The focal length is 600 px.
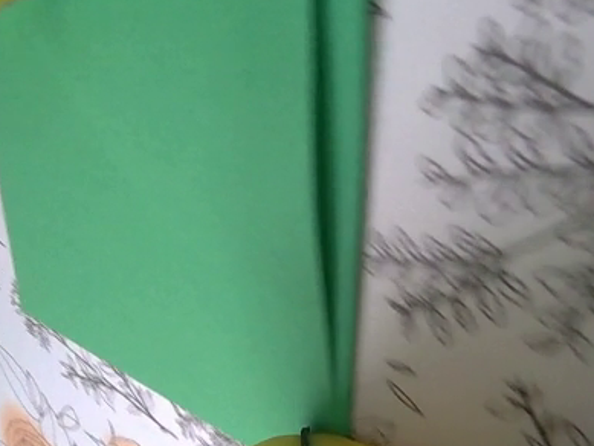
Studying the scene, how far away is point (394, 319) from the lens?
0.250 feet

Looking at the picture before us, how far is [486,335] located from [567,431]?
0.045ft

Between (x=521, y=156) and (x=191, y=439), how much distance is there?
0.085 m

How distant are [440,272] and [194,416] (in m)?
0.063

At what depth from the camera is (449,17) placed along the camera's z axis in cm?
6.1

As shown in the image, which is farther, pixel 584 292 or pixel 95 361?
pixel 95 361

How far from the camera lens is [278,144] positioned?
79 millimetres

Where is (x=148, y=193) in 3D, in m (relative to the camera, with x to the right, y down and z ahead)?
(-0.025, -0.005, 0.100)

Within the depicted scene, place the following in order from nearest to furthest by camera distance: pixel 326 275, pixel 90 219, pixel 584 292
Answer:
pixel 584 292, pixel 326 275, pixel 90 219

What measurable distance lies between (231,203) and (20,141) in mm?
60

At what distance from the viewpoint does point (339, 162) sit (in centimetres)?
7.4

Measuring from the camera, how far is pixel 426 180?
68 millimetres

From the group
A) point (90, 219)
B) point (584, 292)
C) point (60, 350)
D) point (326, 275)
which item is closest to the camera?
point (584, 292)

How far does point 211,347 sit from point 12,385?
0.095 metres

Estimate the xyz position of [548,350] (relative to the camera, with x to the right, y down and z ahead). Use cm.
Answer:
(2.7, 1.4, 6.4)

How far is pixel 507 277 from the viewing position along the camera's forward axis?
0.213 feet

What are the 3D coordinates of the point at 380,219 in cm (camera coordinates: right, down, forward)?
(1.0, 0.0, 7.3)

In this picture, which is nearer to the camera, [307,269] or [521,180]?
[521,180]

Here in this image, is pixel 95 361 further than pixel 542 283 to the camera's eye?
Yes

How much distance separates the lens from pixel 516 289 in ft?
0.212

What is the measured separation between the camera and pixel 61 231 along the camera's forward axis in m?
0.122

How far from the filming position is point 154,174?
9.7 cm
